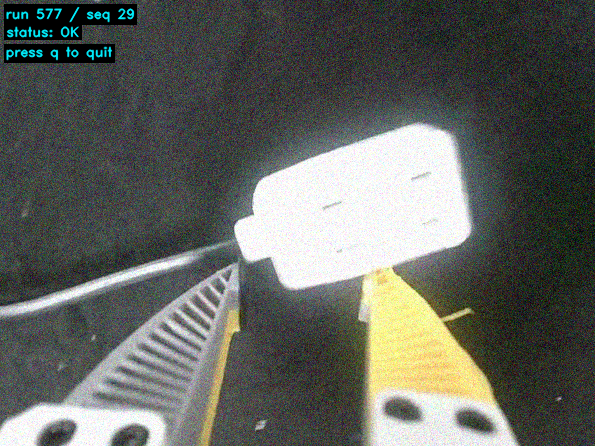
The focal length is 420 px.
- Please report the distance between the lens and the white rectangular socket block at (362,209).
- 10.2 centimeters
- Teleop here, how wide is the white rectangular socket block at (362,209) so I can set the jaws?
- 3.2 centimeters
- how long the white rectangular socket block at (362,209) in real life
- 5.8 centimeters
